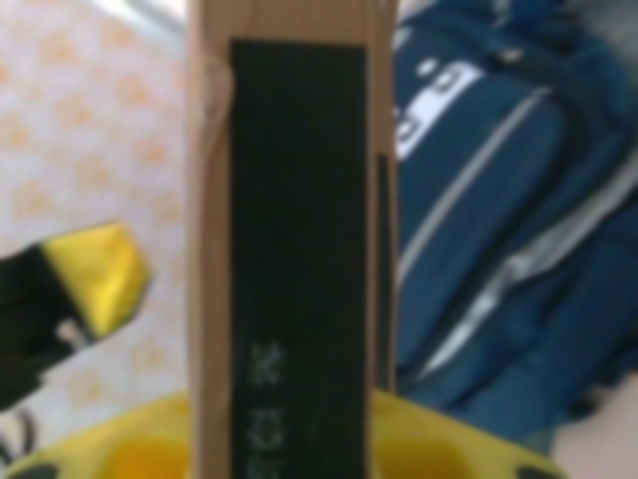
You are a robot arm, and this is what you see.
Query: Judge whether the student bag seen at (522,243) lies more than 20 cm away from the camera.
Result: Yes.
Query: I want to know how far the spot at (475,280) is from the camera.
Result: 38.5 cm.
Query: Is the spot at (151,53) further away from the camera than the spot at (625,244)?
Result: Yes.
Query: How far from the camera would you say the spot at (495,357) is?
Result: 34.9 cm.
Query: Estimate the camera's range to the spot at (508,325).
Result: 34.8 cm.
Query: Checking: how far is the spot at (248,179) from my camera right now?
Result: 4.9 cm.
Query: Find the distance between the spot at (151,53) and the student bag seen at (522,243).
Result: 69.0 cm.
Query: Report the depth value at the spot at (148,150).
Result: 84.3 cm.
